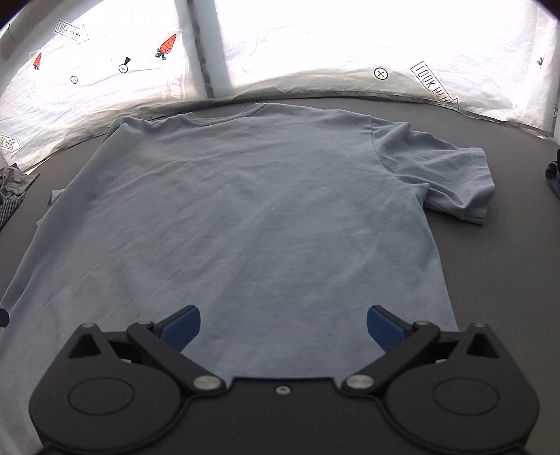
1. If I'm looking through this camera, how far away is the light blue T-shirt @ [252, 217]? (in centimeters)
About 23.8 cm.
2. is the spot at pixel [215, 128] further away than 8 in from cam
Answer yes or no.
Yes.
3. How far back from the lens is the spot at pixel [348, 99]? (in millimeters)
About 443 mm.
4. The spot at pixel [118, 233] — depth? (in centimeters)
About 24.5 cm.
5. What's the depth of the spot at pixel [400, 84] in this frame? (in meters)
About 0.428 m.
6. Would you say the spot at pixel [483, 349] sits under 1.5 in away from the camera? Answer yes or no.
No.
